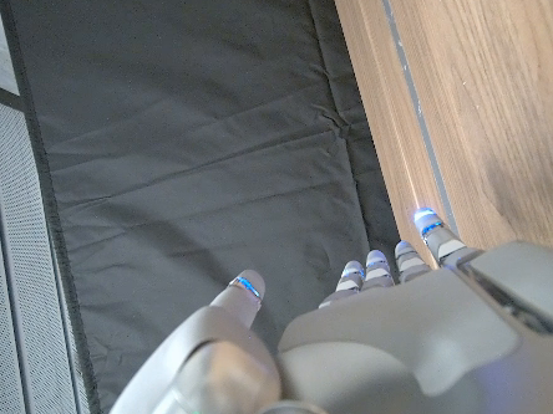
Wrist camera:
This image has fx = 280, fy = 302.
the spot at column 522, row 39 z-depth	13.3 cm
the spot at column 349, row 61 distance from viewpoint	62.3 cm
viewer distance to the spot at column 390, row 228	58.3 cm
